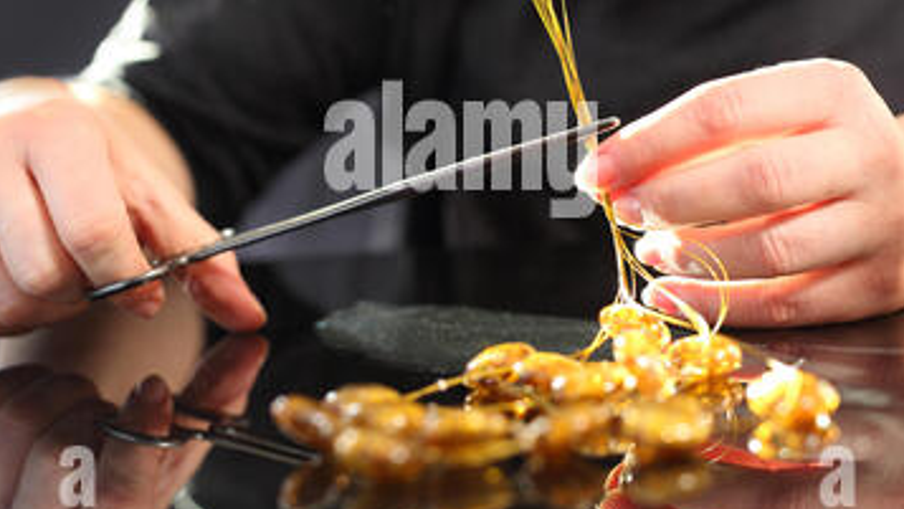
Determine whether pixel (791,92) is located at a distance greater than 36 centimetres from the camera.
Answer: Yes
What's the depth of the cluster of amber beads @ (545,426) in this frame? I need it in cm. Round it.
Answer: I'd say 37 centimetres.
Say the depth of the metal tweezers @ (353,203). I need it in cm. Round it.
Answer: Its depth is about 46 centimetres.
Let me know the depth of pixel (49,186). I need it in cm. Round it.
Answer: Depth: 49 centimetres.
